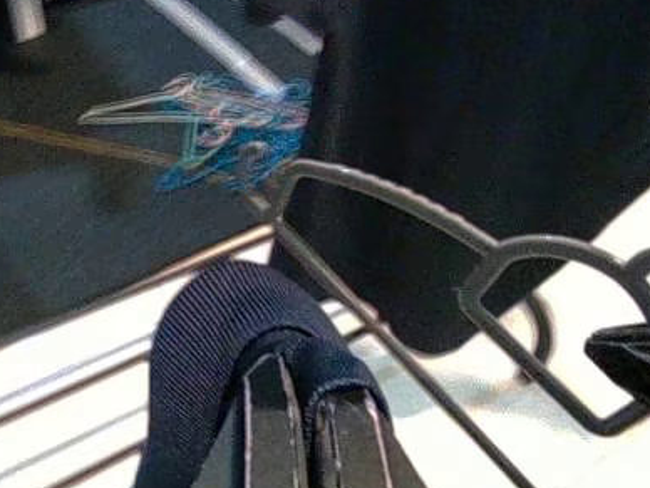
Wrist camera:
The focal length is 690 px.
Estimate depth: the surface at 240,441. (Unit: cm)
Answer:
about 7.8 cm
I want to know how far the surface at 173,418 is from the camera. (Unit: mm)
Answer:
about 114 mm
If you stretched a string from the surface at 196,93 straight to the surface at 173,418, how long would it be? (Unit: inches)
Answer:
about 56.9 in
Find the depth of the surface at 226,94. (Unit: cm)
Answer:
about 150.4 cm
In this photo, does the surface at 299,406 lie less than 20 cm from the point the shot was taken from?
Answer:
yes
